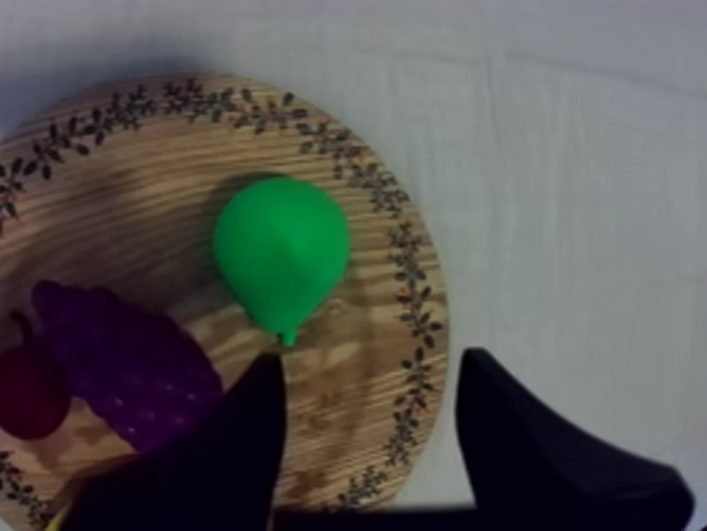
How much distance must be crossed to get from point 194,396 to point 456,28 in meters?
0.30

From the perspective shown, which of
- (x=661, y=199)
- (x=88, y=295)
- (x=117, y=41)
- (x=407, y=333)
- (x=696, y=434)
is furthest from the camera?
(x=696, y=434)

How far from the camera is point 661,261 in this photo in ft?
1.45

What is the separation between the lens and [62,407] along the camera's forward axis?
0.26m

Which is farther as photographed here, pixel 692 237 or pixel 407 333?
pixel 692 237

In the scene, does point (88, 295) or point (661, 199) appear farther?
point (661, 199)

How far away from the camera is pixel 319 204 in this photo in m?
0.28

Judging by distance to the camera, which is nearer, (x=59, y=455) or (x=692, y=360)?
(x=59, y=455)

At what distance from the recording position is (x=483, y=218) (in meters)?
0.37

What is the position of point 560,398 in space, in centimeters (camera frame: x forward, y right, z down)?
(40.9, 16.6, 10.7)

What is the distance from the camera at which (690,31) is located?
458 millimetres

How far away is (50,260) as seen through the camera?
0.28 m

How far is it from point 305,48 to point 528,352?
0.876 ft

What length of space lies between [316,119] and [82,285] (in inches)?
6.65

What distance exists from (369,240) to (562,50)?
231 millimetres

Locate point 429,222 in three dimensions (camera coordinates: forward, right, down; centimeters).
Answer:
(35.8, 5.0, -2.8)

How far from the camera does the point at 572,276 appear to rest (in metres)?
0.40

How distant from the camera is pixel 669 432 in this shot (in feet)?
1.54

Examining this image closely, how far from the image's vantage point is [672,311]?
0.45m

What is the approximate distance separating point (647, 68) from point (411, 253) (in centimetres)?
30.5

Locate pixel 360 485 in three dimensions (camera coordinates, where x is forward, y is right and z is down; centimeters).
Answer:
(34.9, 0.4, 14.8)

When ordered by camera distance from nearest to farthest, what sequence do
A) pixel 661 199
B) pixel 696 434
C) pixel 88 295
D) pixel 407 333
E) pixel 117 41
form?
pixel 88 295, pixel 117 41, pixel 407 333, pixel 661 199, pixel 696 434

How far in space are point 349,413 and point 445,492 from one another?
10.7cm
